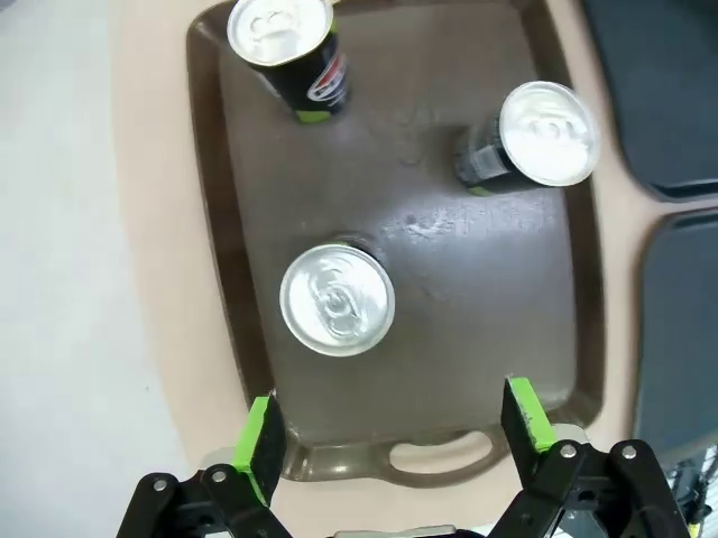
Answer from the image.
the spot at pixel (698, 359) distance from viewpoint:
32 cm.
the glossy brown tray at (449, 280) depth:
30 cm.
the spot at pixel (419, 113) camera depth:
28 cm.
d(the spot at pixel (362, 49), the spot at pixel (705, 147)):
33 cm.
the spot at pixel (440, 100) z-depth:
28 cm.
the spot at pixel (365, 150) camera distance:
29 cm.
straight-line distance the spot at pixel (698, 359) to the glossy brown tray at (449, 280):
29 cm.
